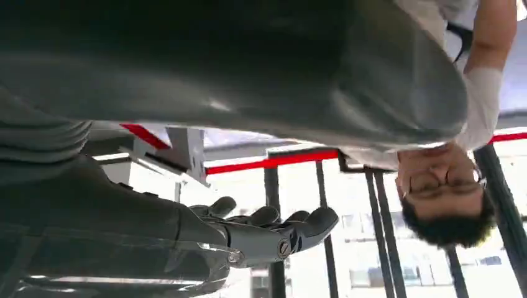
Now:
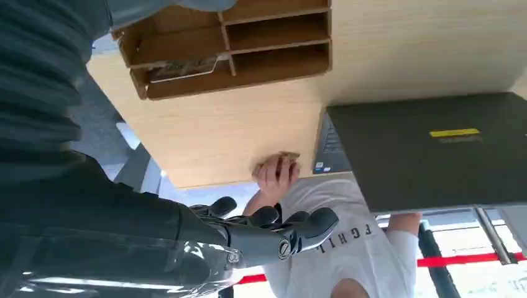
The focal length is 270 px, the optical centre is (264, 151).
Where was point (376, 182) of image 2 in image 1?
out of view
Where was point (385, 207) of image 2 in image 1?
out of view
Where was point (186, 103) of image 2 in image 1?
out of view
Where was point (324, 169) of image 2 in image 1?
out of view
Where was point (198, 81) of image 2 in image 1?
out of view
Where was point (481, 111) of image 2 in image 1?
out of view
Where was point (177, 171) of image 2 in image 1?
out of view
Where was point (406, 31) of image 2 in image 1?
out of view
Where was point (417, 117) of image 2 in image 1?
out of view
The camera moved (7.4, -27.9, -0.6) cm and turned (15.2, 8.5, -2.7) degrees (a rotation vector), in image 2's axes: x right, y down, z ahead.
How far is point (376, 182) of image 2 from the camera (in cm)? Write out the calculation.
In image 1: out of view, so can't triangulate
Estimated depth ≈ 34.4 cm
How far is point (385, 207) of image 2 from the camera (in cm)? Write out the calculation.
In image 1: out of view, so can't triangulate
Estimated depth ≈ 31.2 cm
